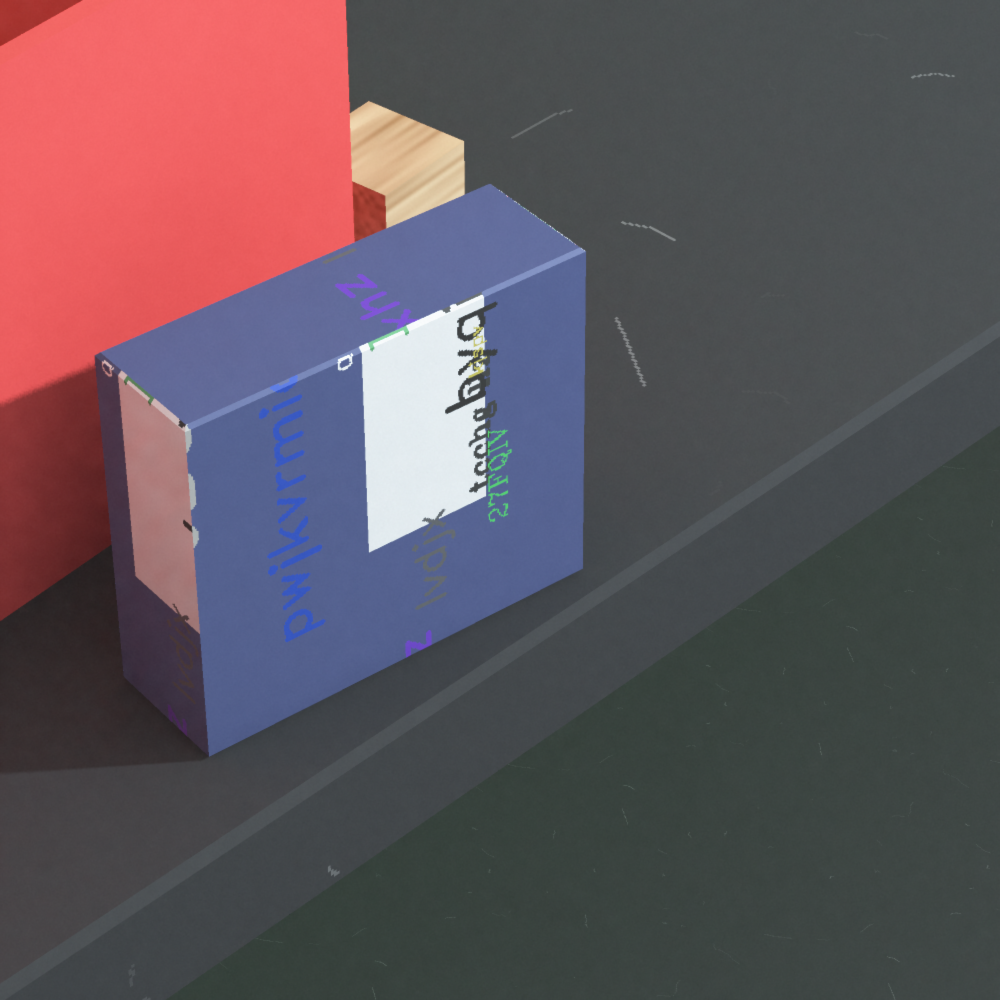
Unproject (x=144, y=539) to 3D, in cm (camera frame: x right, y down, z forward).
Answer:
(-6.5, 0.7, 67.3)

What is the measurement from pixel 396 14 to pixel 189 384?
0.272 metres

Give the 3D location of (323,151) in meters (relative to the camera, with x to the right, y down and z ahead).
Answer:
(-0.036, -0.071, 0.743)

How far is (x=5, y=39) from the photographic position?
2.631 ft

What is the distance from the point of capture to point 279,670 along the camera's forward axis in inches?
27.12

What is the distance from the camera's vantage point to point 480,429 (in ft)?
2.266

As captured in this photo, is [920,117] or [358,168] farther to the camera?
[920,117]

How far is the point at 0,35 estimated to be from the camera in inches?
31.59

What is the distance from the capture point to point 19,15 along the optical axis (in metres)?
0.794

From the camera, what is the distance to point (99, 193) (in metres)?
0.692

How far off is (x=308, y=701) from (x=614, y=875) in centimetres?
102.2

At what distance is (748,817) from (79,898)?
1097 mm

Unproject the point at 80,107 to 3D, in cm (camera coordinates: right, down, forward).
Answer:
(-7.7, -7.2, 67.8)

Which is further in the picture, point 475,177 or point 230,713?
point 475,177

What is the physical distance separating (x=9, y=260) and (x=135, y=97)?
0.040m

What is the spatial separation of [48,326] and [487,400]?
85 mm

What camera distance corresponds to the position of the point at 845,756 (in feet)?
5.810

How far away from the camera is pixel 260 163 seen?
2.388 feet

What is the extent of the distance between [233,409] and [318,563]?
0.152 ft

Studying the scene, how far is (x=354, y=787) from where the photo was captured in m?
0.693

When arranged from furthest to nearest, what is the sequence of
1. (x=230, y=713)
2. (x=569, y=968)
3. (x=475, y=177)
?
(x=569, y=968)
(x=475, y=177)
(x=230, y=713)

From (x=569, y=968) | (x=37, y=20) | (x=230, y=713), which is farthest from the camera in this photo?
(x=569, y=968)

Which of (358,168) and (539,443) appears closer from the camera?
(539,443)
